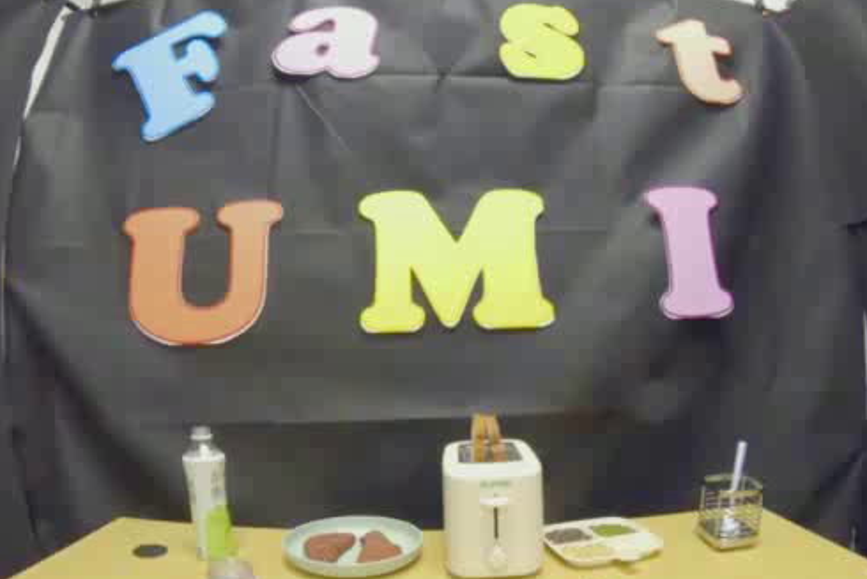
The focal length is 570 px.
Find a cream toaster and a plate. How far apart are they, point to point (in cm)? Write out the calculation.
Cream toaster: pixel (492, 509), depth: about 66.6 cm
Plate: pixel (352, 546), depth: about 78.2 cm
Gap across the image: about 21.2 cm
Depth gap = 78.2 - 66.6 = 11.6 cm
Straight-line distance = sqrt(gap across the image^2 + depth gap^2) = sqrt(21.2^2 + 11.6^2) = 24.2 cm
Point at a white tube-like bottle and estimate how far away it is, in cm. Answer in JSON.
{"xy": [206, 491], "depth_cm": 72.7}
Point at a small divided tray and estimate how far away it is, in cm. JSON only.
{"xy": [602, 539], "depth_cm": 75.2}
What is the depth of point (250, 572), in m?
0.28
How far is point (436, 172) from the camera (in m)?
1.01
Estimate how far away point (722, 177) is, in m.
1.01
